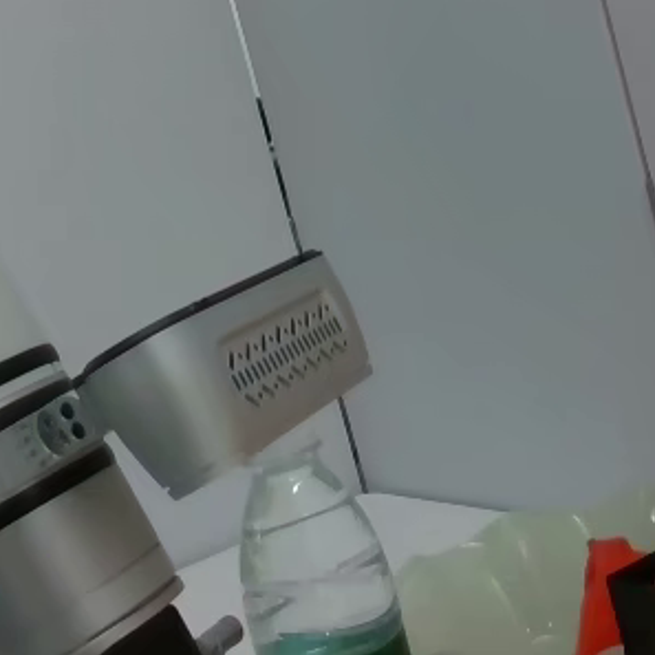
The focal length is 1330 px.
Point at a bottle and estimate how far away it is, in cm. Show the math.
Location: (316, 574)
Opposite edges: (247, 613), (390, 578)
Apparent size = √((390 − 247)² + (613 − 578)²) = 147 px
Actual size ≈ 5.8 cm
Depth = focal length × actual size / apparent size = 1330 × 5.8 / 147 = 52.5 cm
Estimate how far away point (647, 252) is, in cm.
74.8
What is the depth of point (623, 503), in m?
0.711
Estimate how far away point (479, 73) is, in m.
0.833
